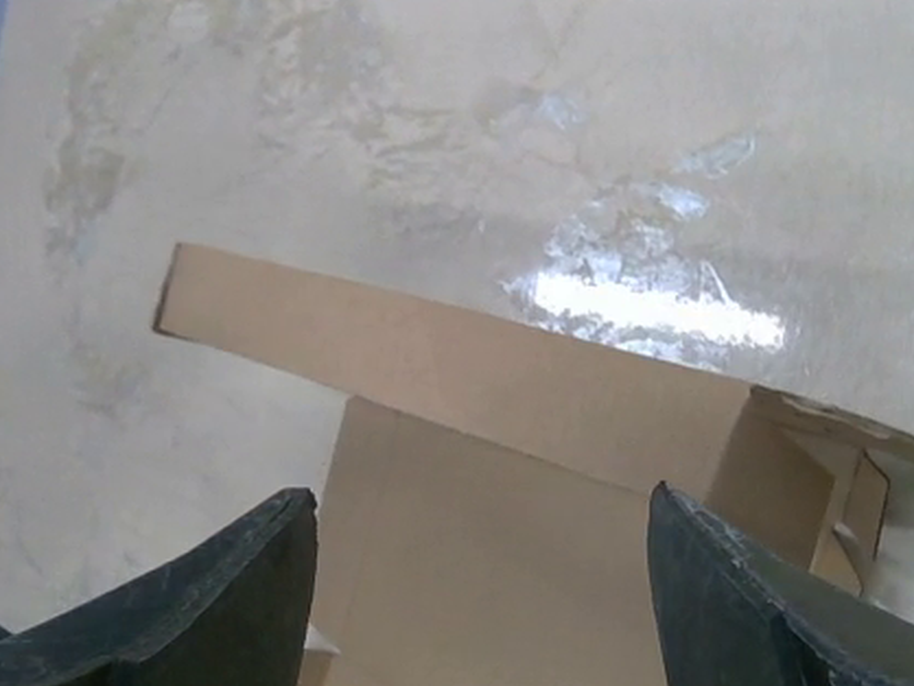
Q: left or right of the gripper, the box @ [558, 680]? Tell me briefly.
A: Measured against the claw, the box lies right.
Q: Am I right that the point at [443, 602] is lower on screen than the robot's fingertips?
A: Yes.
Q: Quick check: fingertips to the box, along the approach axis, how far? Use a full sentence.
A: The forward distance from the fingertips along the gripper's pointing direction to the box is 0.050 m.
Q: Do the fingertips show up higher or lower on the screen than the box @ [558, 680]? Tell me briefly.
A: The fingertips are higher in the photo.
